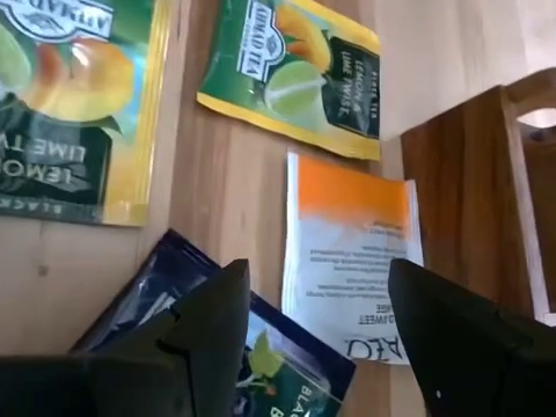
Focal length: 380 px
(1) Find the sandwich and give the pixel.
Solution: I can't tell, because I don't see any sandwich.
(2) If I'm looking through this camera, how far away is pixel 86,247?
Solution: I'd estimate 105 millimetres.
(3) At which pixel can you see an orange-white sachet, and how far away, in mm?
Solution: 351,261, 142 millimetres
